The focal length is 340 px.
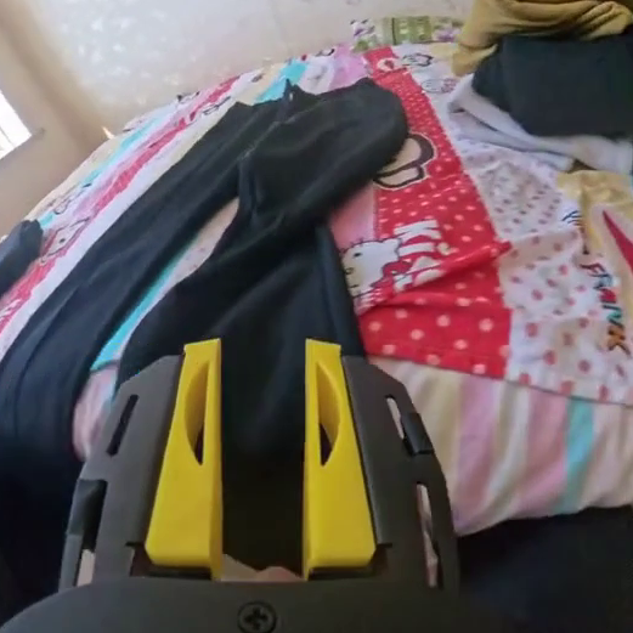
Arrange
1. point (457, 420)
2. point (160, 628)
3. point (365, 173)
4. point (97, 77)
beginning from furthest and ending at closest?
point (97, 77) > point (365, 173) > point (457, 420) > point (160, 628)

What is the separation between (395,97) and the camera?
21.96 inches

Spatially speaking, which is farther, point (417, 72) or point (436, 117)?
point (417, 72)

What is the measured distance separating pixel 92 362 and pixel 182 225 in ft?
0.710

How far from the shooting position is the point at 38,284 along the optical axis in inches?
18.39

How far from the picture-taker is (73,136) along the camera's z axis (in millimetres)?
1494

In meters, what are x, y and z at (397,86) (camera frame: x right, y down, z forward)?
(0.192, -0.498, 0.653)

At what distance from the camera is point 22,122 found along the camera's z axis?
47.25 inches

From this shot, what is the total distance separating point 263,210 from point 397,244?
173 mm

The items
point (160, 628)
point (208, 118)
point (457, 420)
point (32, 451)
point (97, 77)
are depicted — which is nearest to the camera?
point (160, 628)

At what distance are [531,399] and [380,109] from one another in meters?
0.524

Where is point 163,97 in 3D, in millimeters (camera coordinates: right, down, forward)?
(-734, -1161, 1456)

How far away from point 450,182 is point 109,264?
1.412 feet

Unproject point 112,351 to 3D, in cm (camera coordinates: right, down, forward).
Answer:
(-19.1, 3.0, 28.1)

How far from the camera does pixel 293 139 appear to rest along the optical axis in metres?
0.492

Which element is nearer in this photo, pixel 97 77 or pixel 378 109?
pixel 378 109

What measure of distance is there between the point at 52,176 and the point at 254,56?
1.200 m

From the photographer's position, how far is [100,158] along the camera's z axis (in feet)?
3.710

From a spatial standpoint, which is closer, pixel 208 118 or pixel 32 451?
pixel 32 451

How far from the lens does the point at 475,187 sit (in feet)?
1.066

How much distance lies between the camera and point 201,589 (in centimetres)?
4.1

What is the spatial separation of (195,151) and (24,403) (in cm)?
58.1

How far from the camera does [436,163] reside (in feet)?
1.256
